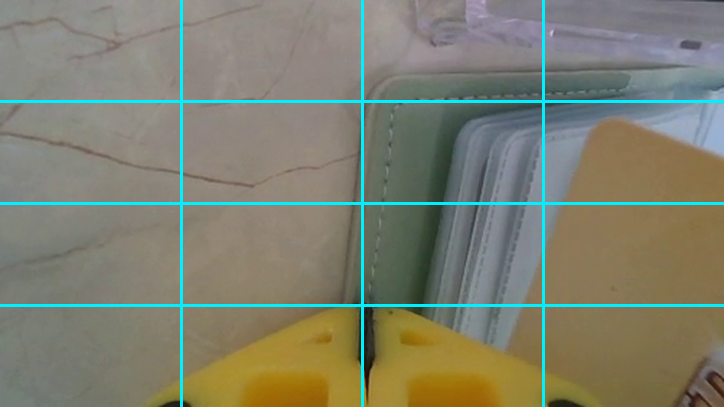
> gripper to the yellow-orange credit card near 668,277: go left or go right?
right
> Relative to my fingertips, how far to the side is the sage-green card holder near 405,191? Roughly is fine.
6 mm to the right
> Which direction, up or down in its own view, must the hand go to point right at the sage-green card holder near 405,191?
up
